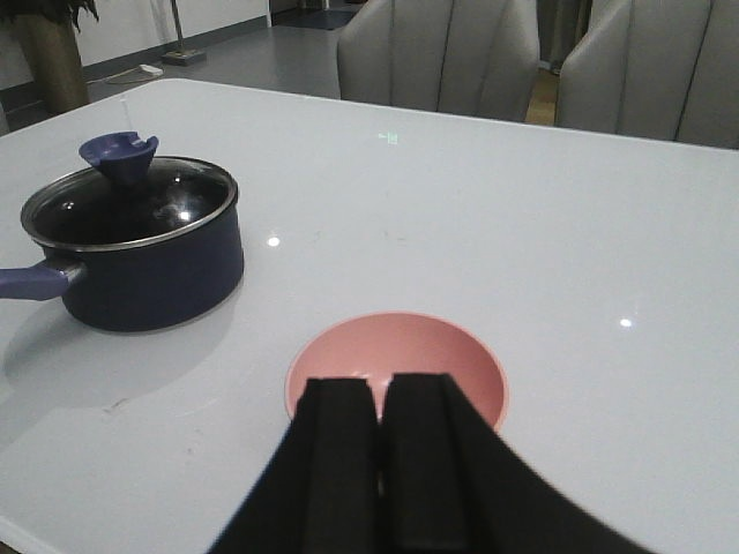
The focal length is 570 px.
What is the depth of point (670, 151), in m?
0.79
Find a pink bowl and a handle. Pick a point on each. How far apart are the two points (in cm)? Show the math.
Pink bowl: pixel (373, 346), depth ≈ 40.3 cm
Handle: pixel (47, 279), depth ≈ 40.6 cm
Gap across the image ≈ 23.5 cm
Depth gap = 40.6 − 40.3 = 0.3 cm
Distance = √(gap across the image² + depth gap²) = √(23.5² + 0.3²) = 23.5 cm
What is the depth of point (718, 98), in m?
1.12
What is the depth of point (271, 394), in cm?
41.9
